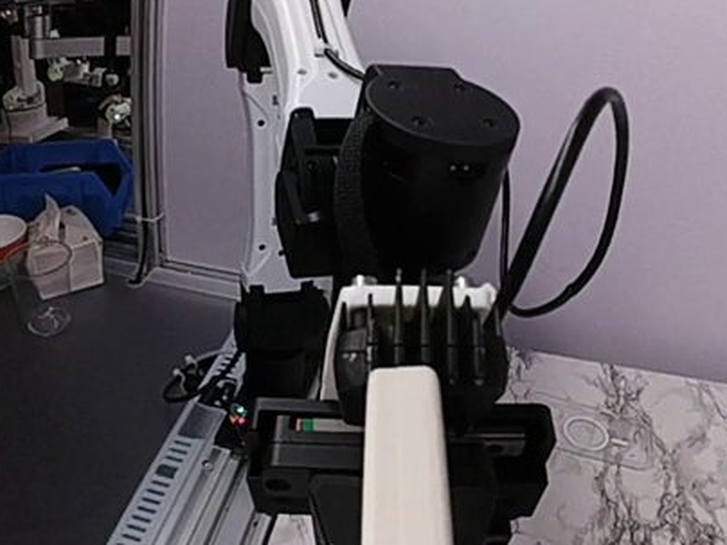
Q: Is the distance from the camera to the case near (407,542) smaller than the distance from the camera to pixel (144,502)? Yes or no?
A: Yes.
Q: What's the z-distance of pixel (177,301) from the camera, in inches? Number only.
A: 31.1
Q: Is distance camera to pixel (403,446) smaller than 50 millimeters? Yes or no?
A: No.
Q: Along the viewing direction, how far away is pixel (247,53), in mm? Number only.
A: 466
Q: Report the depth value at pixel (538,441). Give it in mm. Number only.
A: 194
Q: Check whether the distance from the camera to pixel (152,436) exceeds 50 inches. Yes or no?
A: No.
